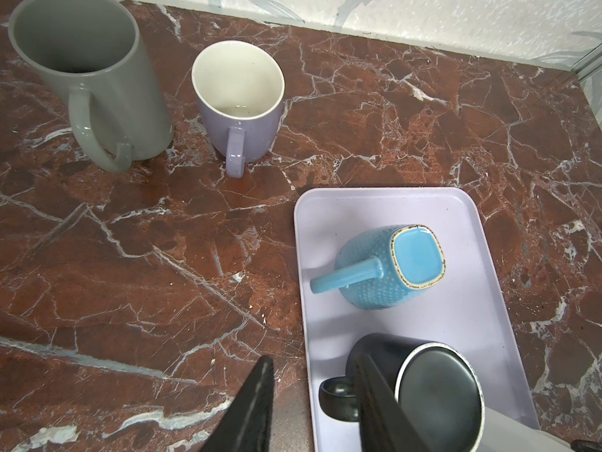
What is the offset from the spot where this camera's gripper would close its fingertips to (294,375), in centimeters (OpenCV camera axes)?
(-1.1, 9.4, 17.1)

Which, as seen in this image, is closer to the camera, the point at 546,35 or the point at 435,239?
the point at 435,239

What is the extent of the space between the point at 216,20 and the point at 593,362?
707 millimetres

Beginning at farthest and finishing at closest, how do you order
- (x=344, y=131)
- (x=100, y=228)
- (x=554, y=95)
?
(x=554, y=95)
(x=344, y=131)
(x=100, y=228)

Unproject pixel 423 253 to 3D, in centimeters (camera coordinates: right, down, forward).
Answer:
(10.6, 2.2, 21.1)

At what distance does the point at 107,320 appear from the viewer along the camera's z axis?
0.819 feet

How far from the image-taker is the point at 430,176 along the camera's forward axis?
372mm

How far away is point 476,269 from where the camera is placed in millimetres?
338

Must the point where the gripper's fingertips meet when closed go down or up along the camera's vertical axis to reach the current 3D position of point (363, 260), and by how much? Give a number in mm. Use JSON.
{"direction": "up", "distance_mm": 22}

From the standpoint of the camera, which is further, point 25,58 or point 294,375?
point 294,375

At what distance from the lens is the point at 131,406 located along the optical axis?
0.772 feet

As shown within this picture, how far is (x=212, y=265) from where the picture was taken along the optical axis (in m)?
0.280

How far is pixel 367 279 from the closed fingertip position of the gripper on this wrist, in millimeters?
150

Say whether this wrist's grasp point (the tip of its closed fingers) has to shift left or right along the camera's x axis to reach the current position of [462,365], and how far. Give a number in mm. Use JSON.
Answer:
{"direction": "right", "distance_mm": 127}

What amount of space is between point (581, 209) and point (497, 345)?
0.311 m

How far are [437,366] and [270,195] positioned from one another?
234 millimetres

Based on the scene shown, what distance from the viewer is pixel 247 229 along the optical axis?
0.978 feet

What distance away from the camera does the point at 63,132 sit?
0.954 feet

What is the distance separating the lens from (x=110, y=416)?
0.231 m

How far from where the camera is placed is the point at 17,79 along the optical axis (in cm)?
29.7

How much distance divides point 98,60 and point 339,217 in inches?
11.37

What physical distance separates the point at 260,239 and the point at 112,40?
0.723ft

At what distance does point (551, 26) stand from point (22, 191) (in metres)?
0.874

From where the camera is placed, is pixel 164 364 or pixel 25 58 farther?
pixel 164 364

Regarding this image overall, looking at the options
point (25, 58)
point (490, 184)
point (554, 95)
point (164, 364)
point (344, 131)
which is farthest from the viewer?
point (554, 95)

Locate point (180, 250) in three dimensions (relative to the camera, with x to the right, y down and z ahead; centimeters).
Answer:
(-12.8, 2.4, 27.9)

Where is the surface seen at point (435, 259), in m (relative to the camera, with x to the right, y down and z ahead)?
(0.116, 0.027, 0.212)
